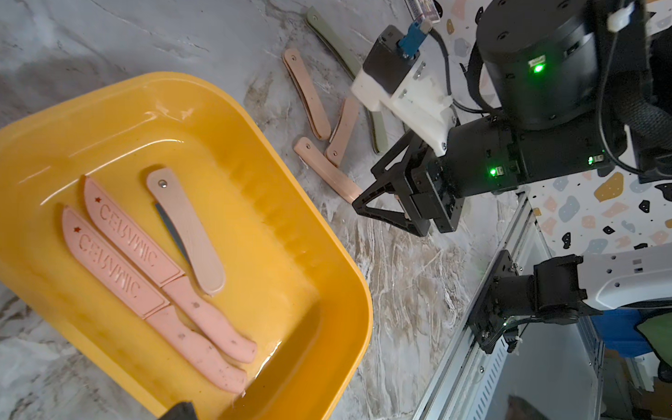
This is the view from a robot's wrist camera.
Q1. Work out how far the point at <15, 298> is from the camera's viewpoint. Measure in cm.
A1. The depth of the point at <15, 298> is 19.1 cm.

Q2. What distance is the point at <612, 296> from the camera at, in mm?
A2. The point at <612, 296> has a depth from the camera of 380 mm.

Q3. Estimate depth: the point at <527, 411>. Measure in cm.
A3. The point at <527, 411> sits 7.8 cm from the camera.

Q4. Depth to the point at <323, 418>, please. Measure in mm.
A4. Seen from the camera, the point at <323, 418> lies at a depth of 211 mm.

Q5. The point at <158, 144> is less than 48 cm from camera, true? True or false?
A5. true

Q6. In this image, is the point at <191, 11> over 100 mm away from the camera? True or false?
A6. true

